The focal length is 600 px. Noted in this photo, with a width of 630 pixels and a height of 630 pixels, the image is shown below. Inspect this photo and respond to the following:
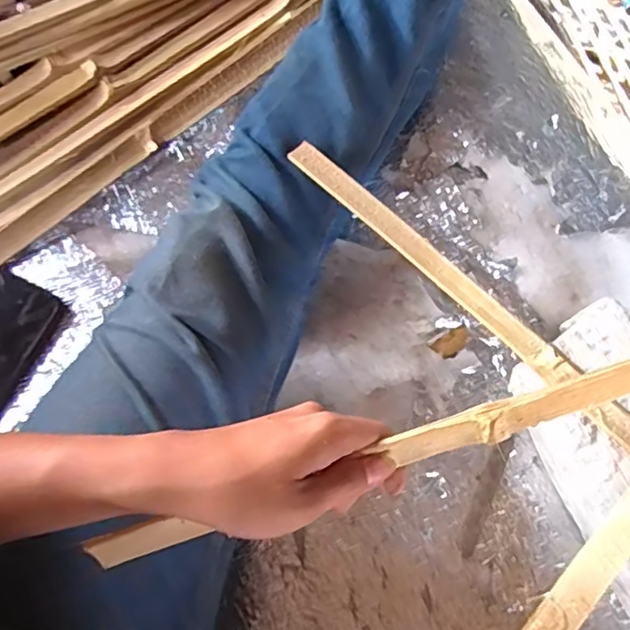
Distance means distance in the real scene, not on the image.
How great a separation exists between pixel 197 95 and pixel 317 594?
1.581 feet

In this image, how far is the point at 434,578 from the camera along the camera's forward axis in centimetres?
50.1

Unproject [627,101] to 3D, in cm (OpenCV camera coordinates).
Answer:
(61.7, -42.0, 111.3)

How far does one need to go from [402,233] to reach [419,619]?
31.8cm

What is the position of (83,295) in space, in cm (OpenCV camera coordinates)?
(-22.1, -2.0, 60.9)

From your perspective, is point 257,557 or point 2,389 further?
point 2,389

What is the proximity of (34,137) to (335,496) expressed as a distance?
0.512 meters

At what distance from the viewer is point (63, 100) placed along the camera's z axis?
63.9 centimetres

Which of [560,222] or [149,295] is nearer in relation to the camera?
[149,295]

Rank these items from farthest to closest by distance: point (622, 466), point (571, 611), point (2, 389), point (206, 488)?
point (2, 389), point (622, 466), point (571, 611), point (206, 488)

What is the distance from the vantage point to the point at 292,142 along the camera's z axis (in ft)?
1.700

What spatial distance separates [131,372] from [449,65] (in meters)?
0.443

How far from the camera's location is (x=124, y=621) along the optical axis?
406 millimetres

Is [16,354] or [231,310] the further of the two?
[16,354]

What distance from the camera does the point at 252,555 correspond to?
1.709 ft

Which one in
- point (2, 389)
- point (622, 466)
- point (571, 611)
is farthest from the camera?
point (2, 389)

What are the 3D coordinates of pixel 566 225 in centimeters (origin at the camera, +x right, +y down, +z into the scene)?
(24.2, -8.6, 55.2)

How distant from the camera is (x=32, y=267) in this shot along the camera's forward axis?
0.618 m

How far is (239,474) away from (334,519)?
23.0 centimetres

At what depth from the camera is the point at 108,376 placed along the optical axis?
1.433 ft

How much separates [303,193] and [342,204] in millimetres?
34

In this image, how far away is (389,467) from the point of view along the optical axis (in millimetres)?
356

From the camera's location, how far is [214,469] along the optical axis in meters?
0.323
